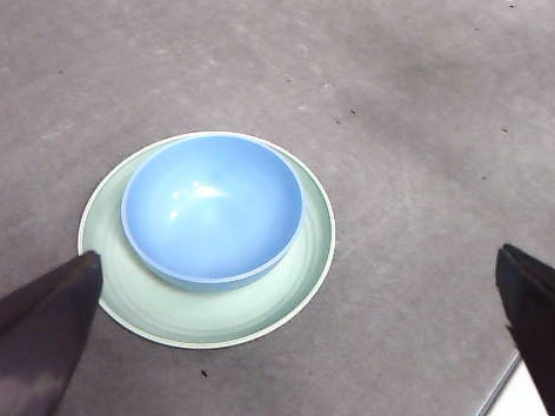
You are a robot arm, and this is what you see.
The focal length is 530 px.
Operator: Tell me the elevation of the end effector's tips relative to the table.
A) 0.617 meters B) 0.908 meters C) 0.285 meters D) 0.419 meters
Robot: C
